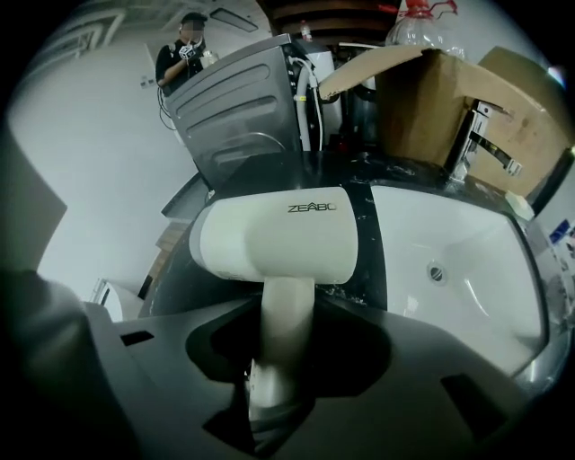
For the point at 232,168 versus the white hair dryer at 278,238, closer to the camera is the white hair dryer at 278,238.
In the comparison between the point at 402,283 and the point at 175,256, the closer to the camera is the point at 402,283.
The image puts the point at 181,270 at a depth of 15.0 cm.
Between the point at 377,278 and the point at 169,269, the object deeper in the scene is the point at 169,269.
